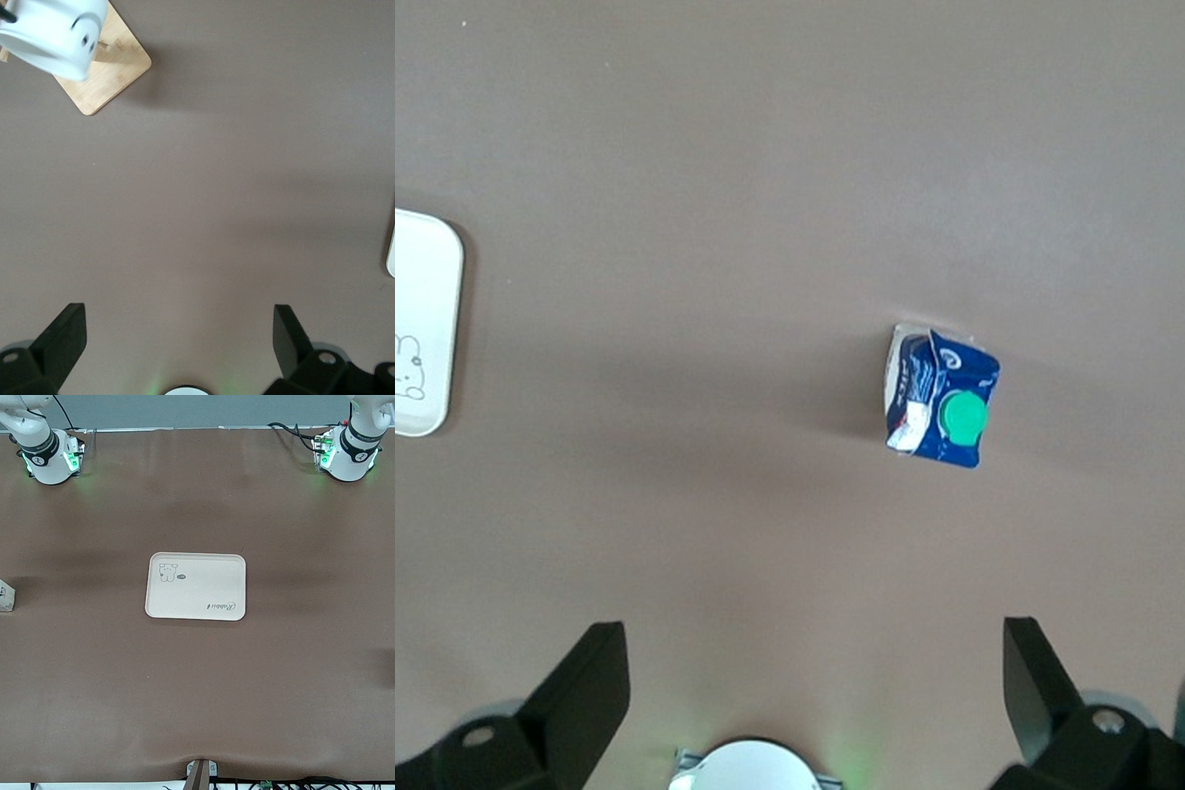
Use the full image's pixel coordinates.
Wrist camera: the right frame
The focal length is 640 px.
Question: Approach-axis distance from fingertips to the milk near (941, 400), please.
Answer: about 26.5 cm

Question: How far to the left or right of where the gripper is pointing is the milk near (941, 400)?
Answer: 6.9 cm to the right

